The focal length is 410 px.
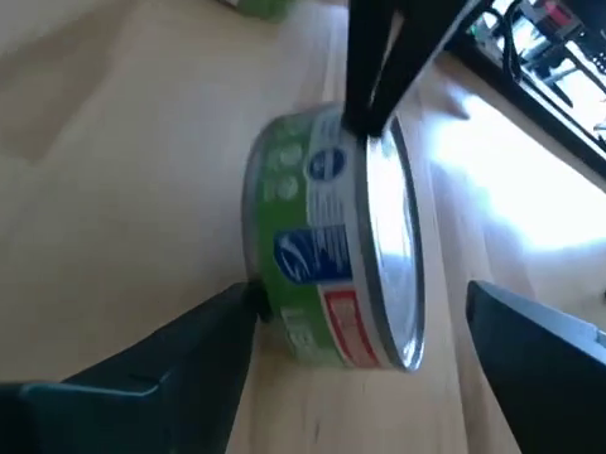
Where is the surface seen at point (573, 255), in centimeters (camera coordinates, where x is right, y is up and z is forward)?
(23.3, -2.5, 33.7)

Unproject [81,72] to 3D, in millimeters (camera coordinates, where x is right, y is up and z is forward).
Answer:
(-82, 57, 157)

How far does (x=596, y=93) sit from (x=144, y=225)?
2.64 metres

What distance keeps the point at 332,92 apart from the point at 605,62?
246.7 centimetres

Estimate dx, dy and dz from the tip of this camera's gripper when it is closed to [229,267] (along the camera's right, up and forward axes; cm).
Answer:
(-4.3, 0.4, 3.9)

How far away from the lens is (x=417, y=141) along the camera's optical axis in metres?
0.28

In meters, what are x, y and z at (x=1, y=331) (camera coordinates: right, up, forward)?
(-0.072, -0.025, 0.103)

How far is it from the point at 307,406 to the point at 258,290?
0.05m

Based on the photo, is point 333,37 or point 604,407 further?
point 333,37

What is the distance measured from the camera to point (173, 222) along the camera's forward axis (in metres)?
0.14

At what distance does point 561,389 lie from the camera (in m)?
0.07

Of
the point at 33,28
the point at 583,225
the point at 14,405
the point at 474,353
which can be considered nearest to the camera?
the point at 14,405

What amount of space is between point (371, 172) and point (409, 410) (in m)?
0.11

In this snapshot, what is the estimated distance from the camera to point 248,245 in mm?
106

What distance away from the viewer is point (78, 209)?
129mm

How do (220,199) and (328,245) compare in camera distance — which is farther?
(220,199)

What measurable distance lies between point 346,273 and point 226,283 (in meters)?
0.06

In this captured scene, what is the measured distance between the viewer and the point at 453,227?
0.820 feet

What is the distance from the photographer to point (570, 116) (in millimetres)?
546

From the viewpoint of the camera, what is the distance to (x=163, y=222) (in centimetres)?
14.2

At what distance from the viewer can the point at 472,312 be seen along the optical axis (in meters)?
0.10

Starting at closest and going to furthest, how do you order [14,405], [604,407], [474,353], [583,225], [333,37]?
[14,405], [604,407], [474,353], [333,37], [583,225]

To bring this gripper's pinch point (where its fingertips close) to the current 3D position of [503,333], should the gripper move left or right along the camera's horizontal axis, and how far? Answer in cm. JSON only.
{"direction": "right", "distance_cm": 2.5}

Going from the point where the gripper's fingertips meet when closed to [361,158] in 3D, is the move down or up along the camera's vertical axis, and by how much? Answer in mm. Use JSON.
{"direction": "up", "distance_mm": 34}

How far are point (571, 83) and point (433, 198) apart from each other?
3390 mm

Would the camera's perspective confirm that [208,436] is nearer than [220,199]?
Yes

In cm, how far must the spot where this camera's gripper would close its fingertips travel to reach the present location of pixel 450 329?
10.8
